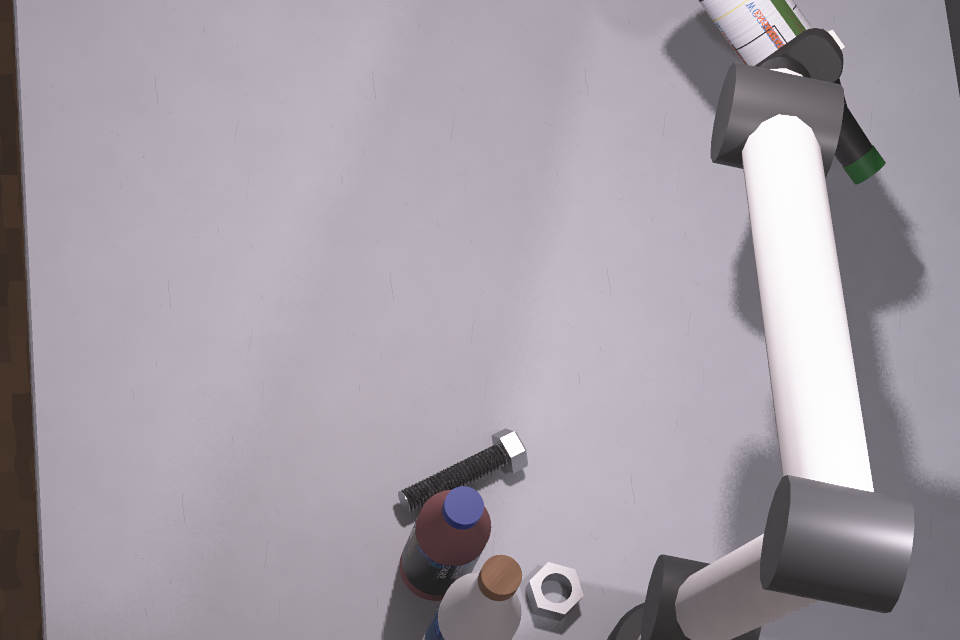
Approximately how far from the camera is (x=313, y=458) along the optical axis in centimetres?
262.0

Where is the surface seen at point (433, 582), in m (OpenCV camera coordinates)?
(-0.036, 0.204, 2.549)

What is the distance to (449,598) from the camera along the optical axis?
8.004ft

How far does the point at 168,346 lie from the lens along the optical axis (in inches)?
103.74

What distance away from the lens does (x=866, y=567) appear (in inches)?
78.43

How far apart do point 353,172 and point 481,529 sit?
378 mm

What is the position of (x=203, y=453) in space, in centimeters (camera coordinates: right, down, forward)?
(-22.0, 10.6, 260.7)

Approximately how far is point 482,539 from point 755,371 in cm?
33.5

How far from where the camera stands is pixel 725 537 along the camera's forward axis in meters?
2.649

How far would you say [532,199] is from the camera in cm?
273.1

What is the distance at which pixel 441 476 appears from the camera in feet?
8.553

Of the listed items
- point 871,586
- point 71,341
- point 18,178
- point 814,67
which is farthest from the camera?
point 18,178

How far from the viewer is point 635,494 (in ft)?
8.696

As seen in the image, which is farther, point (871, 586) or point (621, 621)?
point (621, 621)

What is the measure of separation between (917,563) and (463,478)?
1.246 ft

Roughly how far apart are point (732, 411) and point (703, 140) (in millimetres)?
243

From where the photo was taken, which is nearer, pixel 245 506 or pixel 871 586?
pixel 871 586
